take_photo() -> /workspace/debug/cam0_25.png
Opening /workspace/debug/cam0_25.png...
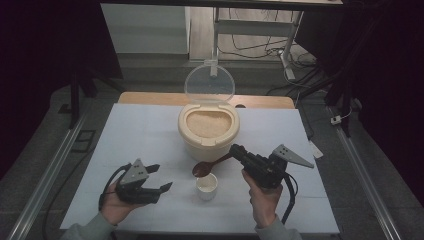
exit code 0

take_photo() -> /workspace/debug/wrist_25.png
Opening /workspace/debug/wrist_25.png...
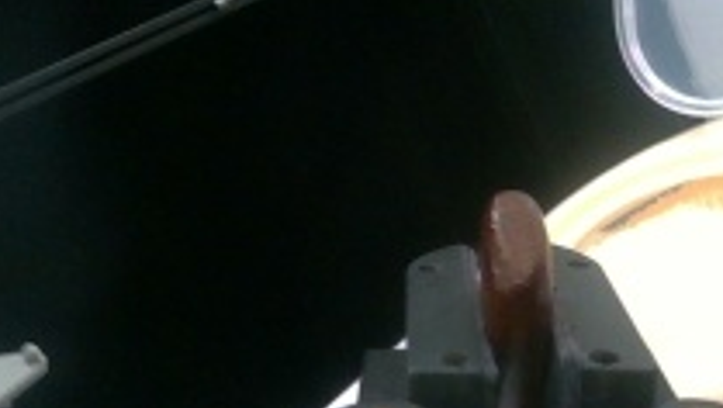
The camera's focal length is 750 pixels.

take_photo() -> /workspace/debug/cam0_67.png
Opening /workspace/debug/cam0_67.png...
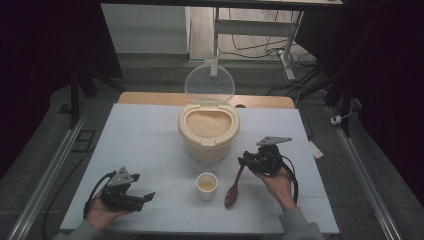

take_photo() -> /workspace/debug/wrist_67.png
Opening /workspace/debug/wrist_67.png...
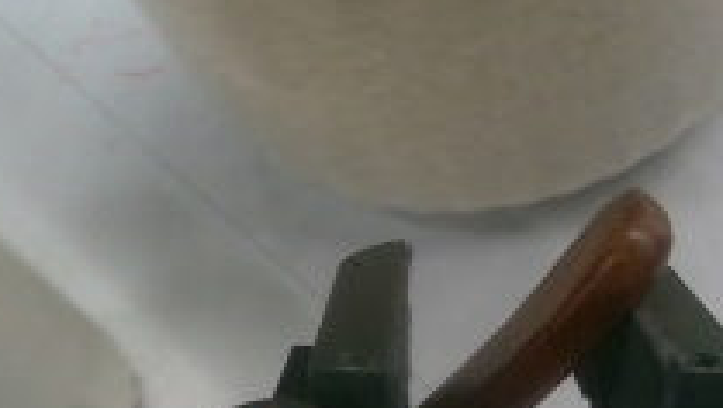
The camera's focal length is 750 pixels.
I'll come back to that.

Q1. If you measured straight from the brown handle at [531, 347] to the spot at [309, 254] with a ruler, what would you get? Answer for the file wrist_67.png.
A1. 0.13 m

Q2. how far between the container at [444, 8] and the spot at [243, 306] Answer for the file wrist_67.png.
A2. 0.11 m

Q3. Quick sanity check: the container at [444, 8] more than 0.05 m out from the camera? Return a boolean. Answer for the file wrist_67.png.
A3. True

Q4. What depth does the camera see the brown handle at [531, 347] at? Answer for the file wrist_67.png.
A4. 0.09 m

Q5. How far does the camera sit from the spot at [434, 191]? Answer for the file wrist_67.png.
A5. 0.18 m

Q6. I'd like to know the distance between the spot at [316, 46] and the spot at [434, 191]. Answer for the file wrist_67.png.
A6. 0.05 m

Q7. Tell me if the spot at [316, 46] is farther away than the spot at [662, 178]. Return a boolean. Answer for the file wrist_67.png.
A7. False

